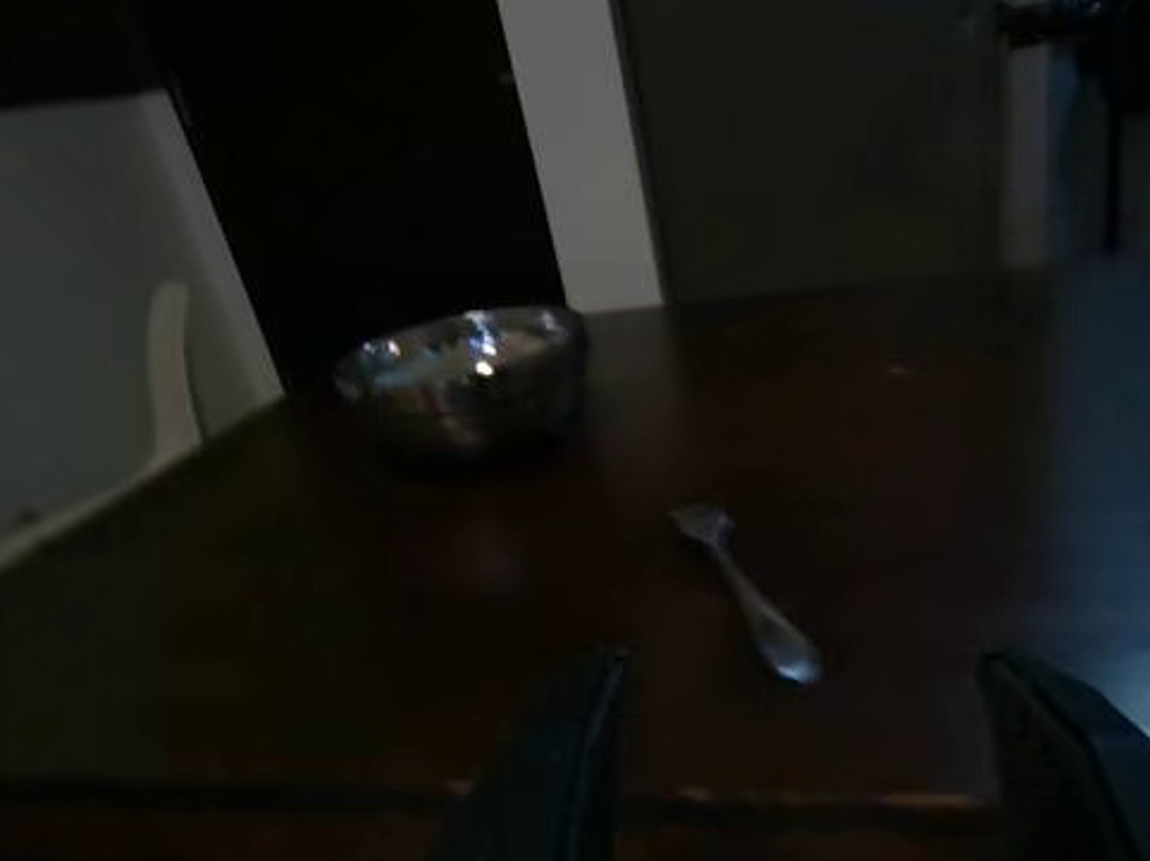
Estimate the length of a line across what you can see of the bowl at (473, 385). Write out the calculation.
Actual size ≈ 14.4 cm
Edge pixels: (360, 414), (583, 358)
Size in the image = sqrt((583 - 360)^2 + (414 - 358)^2) = 230 px
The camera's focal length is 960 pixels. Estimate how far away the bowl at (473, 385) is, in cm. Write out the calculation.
Distance from the camera = focal length * actual size / size in the image = 960 * 14.4 / 230 = 60.1 cm
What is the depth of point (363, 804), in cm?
35.8
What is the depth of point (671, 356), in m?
0.798
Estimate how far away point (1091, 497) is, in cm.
44.8
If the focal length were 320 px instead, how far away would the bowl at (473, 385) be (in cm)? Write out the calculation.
Distance from the camera = focal length * actual size / size in the image = 320 * 14.4 / 230 = 20.0 cm
